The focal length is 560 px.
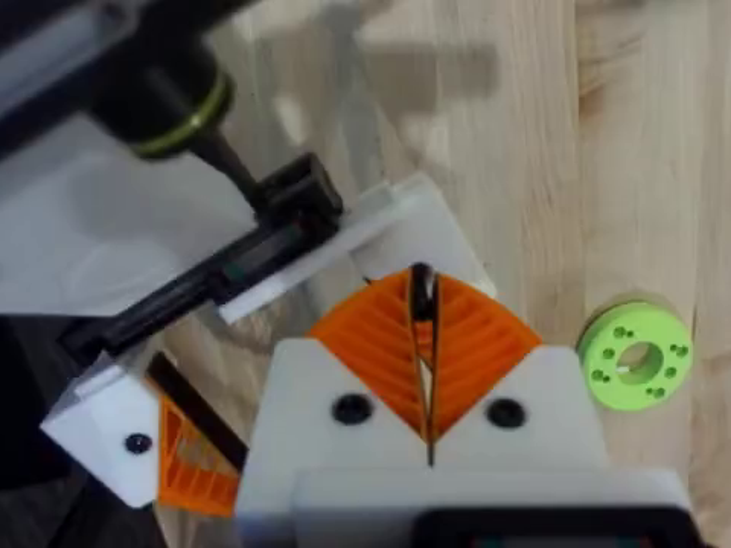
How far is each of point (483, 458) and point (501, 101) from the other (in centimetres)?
29.2

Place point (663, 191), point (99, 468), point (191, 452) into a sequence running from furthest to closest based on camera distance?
point (663, 191) → point (191, 452) → point (99, 468)

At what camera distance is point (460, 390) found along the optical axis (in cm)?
14.8

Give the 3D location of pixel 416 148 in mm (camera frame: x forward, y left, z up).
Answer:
(369, -34, 84)

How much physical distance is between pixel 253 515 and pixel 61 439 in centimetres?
13.4

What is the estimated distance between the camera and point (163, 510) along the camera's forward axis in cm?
45.1

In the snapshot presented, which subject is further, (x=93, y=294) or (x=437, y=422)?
(x=93, y=294)

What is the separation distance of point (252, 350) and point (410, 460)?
30.5 cm

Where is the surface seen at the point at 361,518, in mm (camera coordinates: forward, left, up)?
(99, 1, -43)

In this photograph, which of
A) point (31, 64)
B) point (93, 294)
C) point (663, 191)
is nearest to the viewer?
point (31, 64)

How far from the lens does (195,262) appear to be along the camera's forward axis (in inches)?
7.16

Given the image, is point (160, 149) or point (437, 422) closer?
point (160, 149)

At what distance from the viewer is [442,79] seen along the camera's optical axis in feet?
1.165

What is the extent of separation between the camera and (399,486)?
101mm

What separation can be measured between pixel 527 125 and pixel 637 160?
0.283ft

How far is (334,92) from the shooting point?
0.355m

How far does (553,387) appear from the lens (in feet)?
0.474

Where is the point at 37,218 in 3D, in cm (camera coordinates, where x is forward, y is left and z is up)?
(11.2, 6.2, 1.1)

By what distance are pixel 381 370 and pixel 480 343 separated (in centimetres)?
3.1

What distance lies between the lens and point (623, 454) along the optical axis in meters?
0.466

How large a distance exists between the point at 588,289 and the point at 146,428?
31.9cm

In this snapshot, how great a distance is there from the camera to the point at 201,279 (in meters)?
0.187

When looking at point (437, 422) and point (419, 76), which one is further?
point (419, 76)
